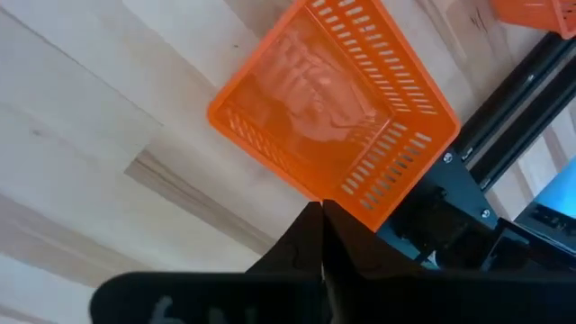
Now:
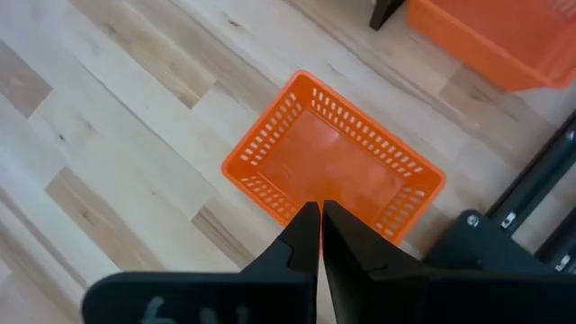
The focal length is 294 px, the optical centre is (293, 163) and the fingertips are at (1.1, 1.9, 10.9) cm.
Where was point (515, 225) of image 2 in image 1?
[471, 156]
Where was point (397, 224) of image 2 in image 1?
[393, 167]
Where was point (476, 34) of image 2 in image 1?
out of view
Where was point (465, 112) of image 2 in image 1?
[461, 38]
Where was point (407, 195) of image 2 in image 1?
[403, 135]
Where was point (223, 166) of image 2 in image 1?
[210, 113]
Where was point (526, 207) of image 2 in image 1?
[482, 141]
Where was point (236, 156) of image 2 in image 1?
[226, 98]
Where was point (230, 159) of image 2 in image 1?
[218, 103]
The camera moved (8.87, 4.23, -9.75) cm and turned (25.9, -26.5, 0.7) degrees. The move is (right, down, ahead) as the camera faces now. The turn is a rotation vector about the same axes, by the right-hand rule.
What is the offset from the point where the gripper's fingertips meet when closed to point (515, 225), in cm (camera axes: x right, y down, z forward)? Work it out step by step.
In image 1: (471, 156)
Lens distortion: small
Without the rotation = (471, 156) rotated by (-25.9, 26.5, -0.7) degrees = (817, 339)
Shift in x = 817 - 515 = 302 px
Pixels from centre = 817 - 293 = 524 px
Depth = (focal length · move right - pixels from centre · move ahead) / shift = (294 · 8.87 - 524 · (-9.75)) / 302 = (2607.78 - (-5109)) / 302 = 7716.78 / 302 = 25.6 cm
Right of the camera ≈ 19.6 cm
Down from the camera ≈ 5.4 cm
Offset = (right, down, depth) - fingertips = (19.6, 5.4, 25.6) - (1.1, 1.9, 10.9) = (18.5, 3.5, 14.7) cm
Between the fingers? no
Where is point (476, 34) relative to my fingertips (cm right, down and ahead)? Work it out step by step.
In image 1: out of view, so can't triangulate
Estimated depth ≈ 23.9 cm
Right of the camera ≈ 15.1 cm
Down from the camera ≈ -10.7 cm
Offset = (right, down, depth) - fingertips = (15.1, -10.7, 23.9) - (1.1, 1.9, 10.9) = (14.0, -12.6, 13.0) cm
Between the fingers? no
